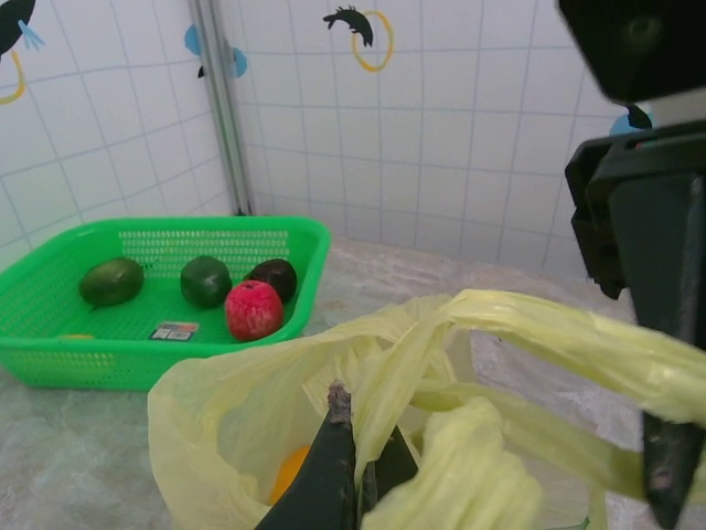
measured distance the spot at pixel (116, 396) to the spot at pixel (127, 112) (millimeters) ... 419
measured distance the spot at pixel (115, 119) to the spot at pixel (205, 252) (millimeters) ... 238
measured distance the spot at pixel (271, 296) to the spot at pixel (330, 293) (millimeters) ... 116
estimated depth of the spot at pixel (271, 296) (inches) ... 20
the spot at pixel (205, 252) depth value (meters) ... 0.61
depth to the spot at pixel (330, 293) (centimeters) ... 60
